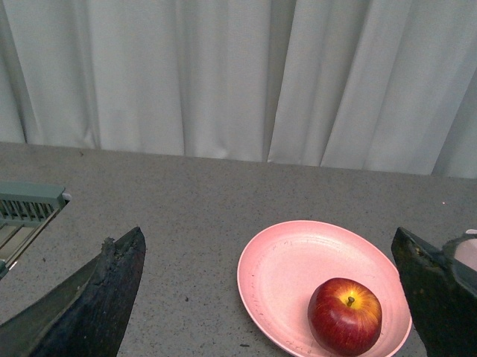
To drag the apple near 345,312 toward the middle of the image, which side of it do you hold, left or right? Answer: left
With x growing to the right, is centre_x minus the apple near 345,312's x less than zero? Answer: yes
